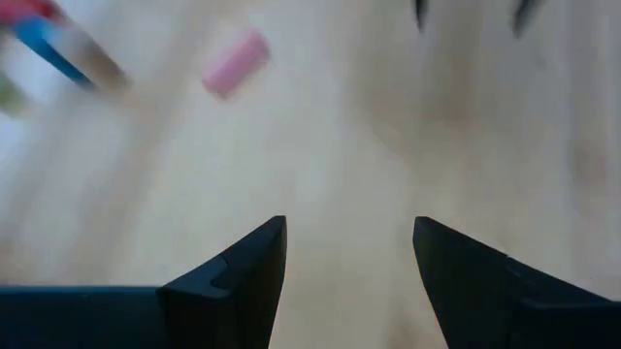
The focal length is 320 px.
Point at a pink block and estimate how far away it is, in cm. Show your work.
Pixel: (234, 63)
Opposite edges: (227, 55), (246, 75)
Apparent span = sqrt((246 - 227)^2 + (75 - 55)^2) = 28 px
Physical span ≈ 2.7 cm
Depth = focal length * physical span / apparent span = 320 * 2.7 / 28 = 30.9 cm
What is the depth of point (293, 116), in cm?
30.8
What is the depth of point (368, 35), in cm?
33.6
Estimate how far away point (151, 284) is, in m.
0.264
